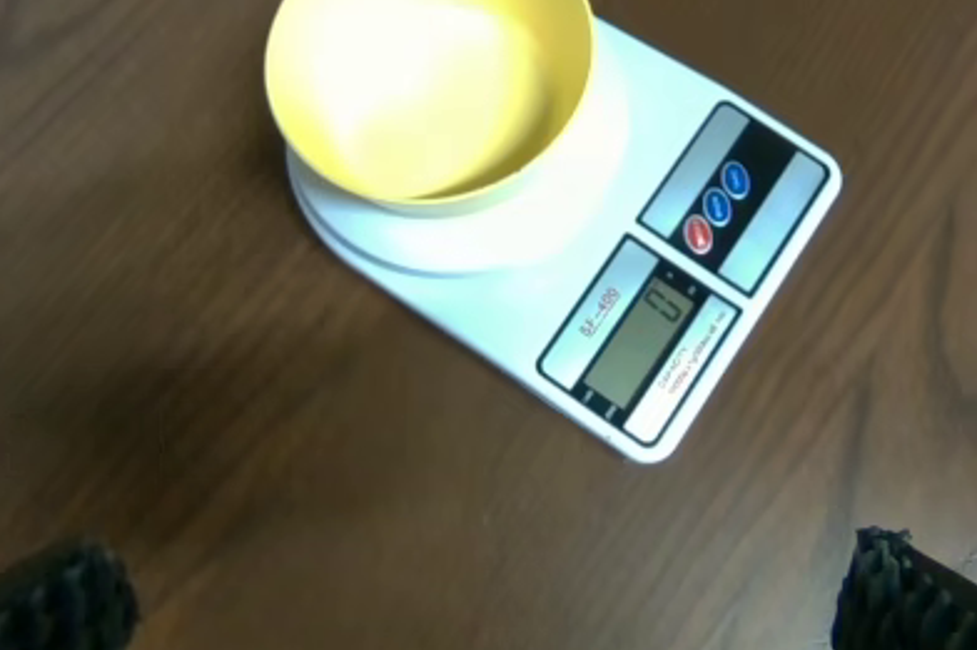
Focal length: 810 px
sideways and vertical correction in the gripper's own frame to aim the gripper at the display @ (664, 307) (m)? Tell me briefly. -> Shift 0.069 m to the right and 0.070 m down.
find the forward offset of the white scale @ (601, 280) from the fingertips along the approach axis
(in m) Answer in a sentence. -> To be level with the white scale @ (601, 280), the gripper must still advance 0.223 m.
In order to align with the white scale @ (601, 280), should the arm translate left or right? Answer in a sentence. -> Compared with the jaws, the white scale @ (601, 280) is off to the right.
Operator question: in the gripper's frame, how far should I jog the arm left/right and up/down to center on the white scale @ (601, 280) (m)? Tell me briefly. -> Move 0.045 m to the right and 0.061 m down.
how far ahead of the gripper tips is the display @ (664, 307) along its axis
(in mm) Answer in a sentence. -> The display @ (664, 307) lies ahead of the gripper tips, along the gripper axis, by 216 mm.
